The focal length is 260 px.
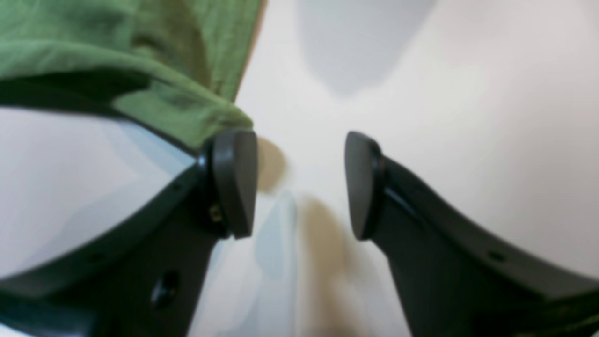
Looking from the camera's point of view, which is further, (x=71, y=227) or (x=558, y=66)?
(x=558, y=66)

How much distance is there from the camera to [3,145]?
12.8 centimetres

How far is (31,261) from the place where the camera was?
130mm

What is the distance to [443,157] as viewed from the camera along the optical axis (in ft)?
0.59

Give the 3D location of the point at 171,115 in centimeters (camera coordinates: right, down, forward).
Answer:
(-7.1, -3.0, 14.2)

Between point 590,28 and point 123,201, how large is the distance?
378mm

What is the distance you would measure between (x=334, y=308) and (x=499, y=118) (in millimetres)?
182

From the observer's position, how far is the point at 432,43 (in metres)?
0.18

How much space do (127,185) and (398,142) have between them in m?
0.17

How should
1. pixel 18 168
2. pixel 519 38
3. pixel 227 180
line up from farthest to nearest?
pixel 519 38
pixel 18 168
pixel 227 180

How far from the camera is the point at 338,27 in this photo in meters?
0.17

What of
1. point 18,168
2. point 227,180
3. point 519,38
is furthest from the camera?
point 519,38

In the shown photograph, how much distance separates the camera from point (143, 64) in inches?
5.33

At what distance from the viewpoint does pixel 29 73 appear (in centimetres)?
12.8

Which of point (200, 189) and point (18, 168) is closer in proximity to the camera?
point (200, 189)

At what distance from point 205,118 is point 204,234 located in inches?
3.04

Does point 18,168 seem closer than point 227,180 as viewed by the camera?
No

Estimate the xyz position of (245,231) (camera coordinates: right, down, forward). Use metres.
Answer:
(-0.020, 0.023, 0.093)

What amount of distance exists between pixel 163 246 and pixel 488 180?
0.21 metres

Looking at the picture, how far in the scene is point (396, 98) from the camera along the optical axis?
17.3 cm

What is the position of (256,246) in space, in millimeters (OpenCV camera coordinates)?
(-26, 46, 153)

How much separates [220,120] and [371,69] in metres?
0.10

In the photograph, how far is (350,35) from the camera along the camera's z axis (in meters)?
0.17
